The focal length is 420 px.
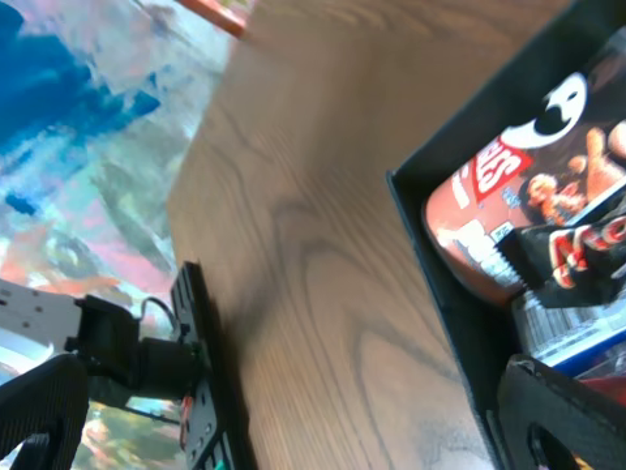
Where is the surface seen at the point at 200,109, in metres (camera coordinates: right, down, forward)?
(-0.244, -0.271, 0.899)

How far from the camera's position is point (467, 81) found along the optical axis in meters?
0.300

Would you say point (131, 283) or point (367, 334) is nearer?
point (367, 334)

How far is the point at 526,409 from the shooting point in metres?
0.088

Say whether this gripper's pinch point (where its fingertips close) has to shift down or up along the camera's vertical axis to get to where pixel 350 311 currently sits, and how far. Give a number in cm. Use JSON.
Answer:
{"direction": "down", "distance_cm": 2.5}

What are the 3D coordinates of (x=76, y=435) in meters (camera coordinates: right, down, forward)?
(-0.051, 0.043, 0.089)

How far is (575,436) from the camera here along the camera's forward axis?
7.3 centimetres

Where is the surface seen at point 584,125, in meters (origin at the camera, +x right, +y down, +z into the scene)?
(0.092, -0.037, 0.146)

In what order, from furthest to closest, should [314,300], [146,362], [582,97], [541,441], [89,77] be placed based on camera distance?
1. [89,77]
2. [146,362]
3. [314,300]
4. [582,97]
5. [541,441]

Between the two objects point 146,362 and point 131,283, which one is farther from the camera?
point 131,283

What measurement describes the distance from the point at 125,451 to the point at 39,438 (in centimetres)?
148.4

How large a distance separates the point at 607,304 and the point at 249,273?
390 millimetres

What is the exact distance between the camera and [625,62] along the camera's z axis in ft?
0.466

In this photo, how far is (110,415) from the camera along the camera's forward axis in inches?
47.89

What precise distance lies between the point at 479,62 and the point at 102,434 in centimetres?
140.5

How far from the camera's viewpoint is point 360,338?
0.313m

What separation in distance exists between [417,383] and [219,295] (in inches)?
13.10

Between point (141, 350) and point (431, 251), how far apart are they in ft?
1.135

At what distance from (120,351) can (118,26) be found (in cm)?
65.7

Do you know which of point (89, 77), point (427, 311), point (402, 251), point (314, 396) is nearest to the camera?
point (427, 311)

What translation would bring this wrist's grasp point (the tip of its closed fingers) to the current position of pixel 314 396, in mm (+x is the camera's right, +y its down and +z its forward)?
(6, 93, 240)

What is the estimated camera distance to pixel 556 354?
0.146m

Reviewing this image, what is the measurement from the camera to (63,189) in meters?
0.881

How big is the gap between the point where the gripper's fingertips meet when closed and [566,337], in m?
0.102

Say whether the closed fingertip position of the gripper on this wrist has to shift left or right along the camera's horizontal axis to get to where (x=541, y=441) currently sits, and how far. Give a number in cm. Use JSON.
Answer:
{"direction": "right", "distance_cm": 5.0}

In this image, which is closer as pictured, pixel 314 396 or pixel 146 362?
pixel 314 396

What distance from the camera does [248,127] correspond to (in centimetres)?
62.8
